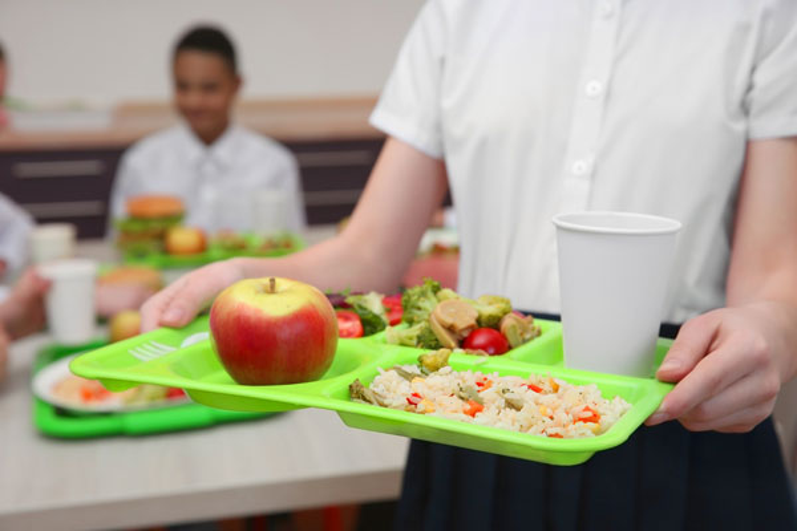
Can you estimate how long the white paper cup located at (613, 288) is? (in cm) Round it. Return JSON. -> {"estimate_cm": 10}
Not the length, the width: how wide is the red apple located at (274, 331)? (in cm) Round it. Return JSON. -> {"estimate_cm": 8}
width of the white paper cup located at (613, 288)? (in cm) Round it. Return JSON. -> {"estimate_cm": 7}
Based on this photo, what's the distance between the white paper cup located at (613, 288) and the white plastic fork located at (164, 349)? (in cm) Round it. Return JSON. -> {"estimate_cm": 31}
